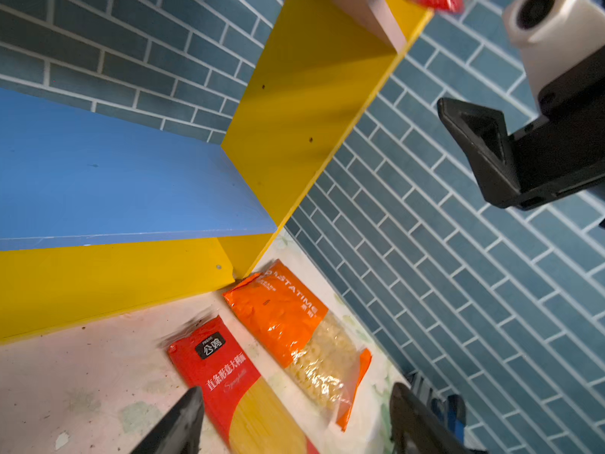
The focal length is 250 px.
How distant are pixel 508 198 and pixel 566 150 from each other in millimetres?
37

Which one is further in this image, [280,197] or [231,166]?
[231,166]

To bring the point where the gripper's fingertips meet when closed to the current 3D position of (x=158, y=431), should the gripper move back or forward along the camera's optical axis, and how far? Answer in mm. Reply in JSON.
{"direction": "back", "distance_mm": 24}

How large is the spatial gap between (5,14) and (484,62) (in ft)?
2.398

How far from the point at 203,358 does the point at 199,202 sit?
0.187 metres

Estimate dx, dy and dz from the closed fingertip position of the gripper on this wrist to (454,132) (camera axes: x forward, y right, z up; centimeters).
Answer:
(8.1, 10.1, 11.3)

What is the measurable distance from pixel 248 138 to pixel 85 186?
0.815 feet

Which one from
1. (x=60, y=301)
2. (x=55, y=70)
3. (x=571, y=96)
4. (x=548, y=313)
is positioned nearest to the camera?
(x=571, y=96)

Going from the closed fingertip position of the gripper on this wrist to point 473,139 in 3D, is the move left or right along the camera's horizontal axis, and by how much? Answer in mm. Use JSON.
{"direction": "right", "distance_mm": 112}

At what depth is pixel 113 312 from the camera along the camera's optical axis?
0.303 metres

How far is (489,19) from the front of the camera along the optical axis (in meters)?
0.506

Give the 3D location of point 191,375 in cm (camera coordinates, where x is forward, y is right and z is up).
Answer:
(29.6, -13.7, -17.0)

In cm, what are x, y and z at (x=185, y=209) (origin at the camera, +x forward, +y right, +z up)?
(30.6, -14.3, 1.9)

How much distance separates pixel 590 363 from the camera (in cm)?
46.4

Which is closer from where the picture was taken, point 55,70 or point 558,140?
point 558,140

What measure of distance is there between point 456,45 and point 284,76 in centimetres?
37.8

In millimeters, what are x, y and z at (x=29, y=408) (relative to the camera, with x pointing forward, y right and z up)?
(216, -254, -157)

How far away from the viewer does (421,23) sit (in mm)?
278

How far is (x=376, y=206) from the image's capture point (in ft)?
2.110

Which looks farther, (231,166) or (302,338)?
(231,166)

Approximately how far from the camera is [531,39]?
0.195 metres

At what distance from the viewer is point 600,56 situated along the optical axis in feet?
0.536

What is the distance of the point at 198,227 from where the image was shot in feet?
0.974

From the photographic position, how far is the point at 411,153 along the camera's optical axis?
59.2 cm

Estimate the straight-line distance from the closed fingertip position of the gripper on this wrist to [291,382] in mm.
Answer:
355

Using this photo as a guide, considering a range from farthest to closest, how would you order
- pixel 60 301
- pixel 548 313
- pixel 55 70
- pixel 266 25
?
pixel 266 25
pixel 548 313
pixel 55 70
pixel 60 301

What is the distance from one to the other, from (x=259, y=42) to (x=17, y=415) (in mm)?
671
